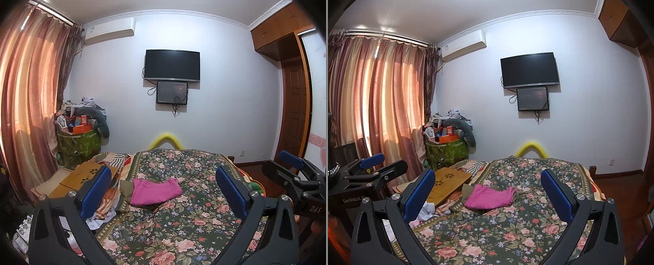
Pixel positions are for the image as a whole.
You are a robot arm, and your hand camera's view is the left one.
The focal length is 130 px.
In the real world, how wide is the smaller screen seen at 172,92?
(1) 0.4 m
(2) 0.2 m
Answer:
(1)
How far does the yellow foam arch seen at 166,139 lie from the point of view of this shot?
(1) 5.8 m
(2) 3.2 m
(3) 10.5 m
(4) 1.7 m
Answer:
(4)
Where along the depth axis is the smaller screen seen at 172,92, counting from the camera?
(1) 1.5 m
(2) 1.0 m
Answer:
(1)
